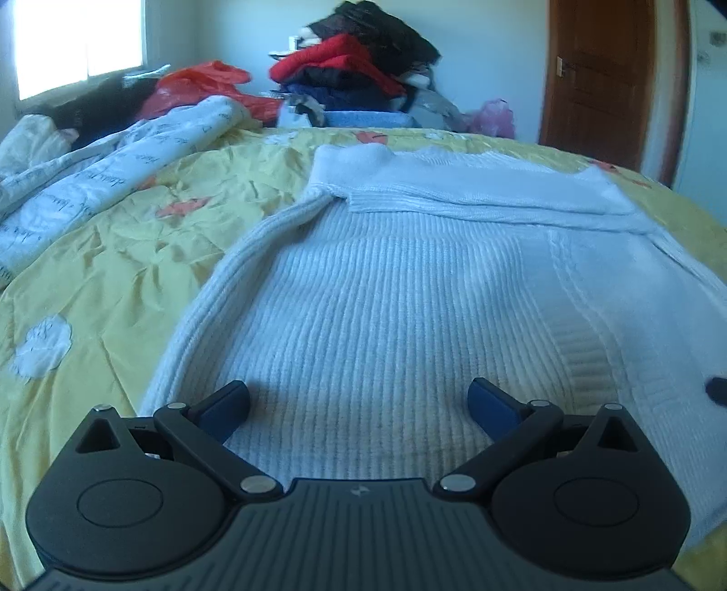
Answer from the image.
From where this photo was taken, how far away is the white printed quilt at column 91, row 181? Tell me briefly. I'd estimate 13.2 in.
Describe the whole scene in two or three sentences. A pale ribbed garment lies spread out on a yellow cover, with two black gripper fingers in the foreground. Behind it are a pile of dark and red clothes, a red-orange bag and a rolled white printed cloth. A bright window and a brown wooden door stand at the back of the room.
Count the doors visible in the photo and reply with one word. One
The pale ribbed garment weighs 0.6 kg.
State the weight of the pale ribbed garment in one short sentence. The pale ribbed garment weighs 0.6 kg.
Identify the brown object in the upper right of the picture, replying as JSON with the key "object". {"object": "door"}
